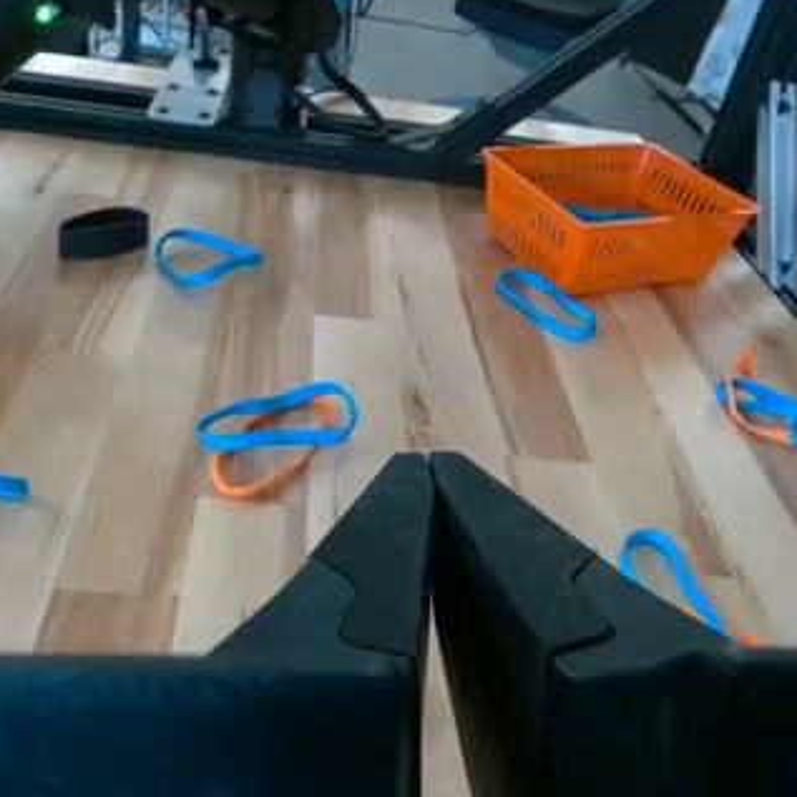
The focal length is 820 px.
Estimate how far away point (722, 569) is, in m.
0.333
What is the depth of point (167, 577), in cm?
29.1
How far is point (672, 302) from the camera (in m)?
0.519
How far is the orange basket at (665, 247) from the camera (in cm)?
51.9
